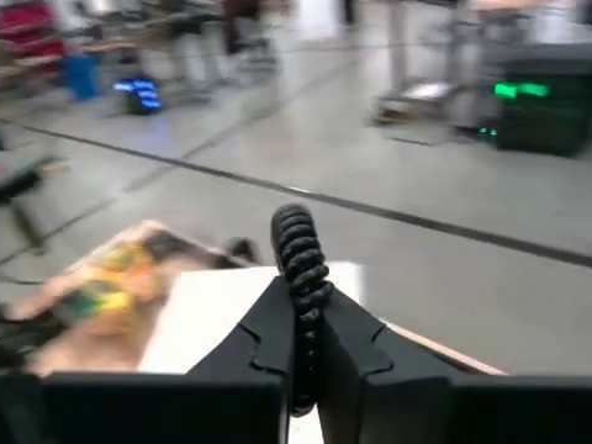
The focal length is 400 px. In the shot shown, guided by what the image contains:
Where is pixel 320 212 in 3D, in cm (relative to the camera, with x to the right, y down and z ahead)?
(14.2, -5.7, 251.2)

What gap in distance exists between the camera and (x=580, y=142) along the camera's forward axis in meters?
2.48

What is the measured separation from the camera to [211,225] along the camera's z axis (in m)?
2.61

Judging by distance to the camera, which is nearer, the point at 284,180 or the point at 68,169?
the point at 284,180

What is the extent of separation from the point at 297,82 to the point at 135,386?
534.8cm

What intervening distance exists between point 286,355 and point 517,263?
6.878 feet

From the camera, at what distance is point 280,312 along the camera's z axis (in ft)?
0.26

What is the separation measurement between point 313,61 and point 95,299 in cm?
556.1

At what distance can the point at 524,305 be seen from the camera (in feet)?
5.56

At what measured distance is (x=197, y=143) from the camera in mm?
3860

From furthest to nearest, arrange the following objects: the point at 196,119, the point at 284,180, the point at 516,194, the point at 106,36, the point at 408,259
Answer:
the point at 106,36, the point at 196,119, the point at 284,180, the point at 516,194, the point at 408,259

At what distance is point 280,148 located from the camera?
11.298ft

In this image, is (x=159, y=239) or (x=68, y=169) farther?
(x=68, y=169)

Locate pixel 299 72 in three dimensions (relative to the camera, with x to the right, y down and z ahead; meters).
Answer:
(0.030, -1.977, 5.337)

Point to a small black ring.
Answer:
(297,252)

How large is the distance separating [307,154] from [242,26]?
240.6 cm

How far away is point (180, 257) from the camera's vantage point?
784 mm

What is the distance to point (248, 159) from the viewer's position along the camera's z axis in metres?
3.37
